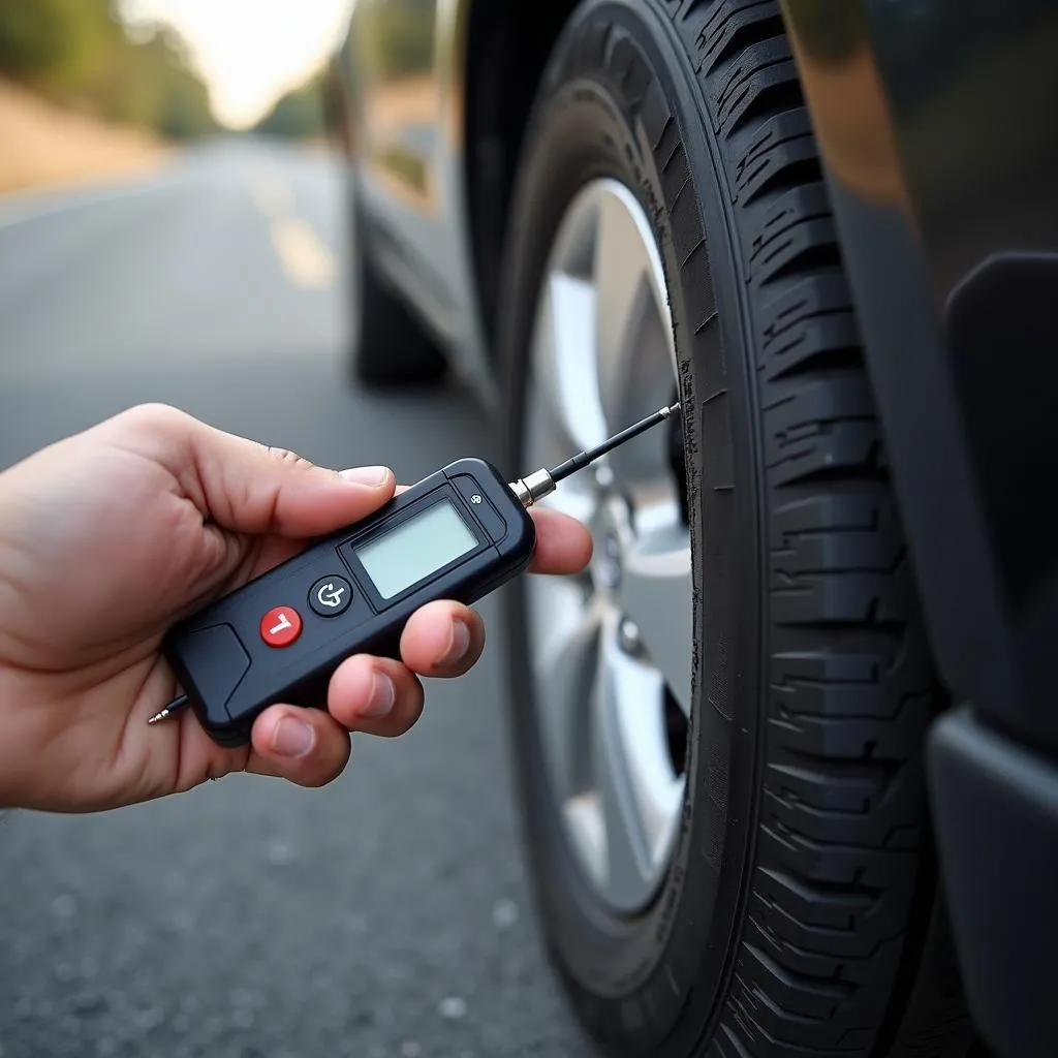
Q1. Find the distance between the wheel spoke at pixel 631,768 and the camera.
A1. Around 111.7 cm

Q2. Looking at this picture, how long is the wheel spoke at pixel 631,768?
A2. Around 17.6 cm

